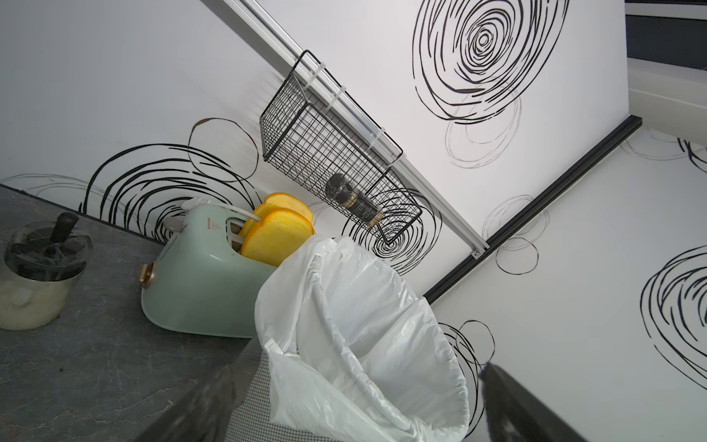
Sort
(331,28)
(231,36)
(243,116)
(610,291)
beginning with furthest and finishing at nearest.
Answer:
(610,291), (243,116), (331,28), (231,36)

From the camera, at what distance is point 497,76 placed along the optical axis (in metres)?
0.569

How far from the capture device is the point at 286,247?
449mm

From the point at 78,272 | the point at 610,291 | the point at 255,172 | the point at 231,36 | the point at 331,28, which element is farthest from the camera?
the point at 610,291

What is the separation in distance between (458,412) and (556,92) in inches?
27.36

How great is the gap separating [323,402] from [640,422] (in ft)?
2.439

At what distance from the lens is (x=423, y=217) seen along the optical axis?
0.753 meters

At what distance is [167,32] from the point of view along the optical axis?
0.382m

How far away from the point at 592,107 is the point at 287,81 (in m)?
0.785

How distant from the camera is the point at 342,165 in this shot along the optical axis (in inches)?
21.40

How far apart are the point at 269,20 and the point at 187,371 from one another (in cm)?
49.3

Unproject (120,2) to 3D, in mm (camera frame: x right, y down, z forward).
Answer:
(-304, -268, 352)

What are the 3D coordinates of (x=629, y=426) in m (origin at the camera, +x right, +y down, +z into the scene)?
(0.578, 0.402, 0.547)

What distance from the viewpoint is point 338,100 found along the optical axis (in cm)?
46.8

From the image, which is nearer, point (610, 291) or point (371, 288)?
point (371, 288)

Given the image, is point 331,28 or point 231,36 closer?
point 231,36

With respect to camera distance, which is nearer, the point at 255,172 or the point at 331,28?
the point at 331,28

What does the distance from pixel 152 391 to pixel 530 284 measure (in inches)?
35.31

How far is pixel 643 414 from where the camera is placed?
540 millimetres

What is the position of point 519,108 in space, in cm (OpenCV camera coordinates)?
(39.5, -25.0, 63.0)

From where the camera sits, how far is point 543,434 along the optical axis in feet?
0.205

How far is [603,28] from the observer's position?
57.3cm

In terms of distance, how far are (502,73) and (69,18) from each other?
72.0 centimetres
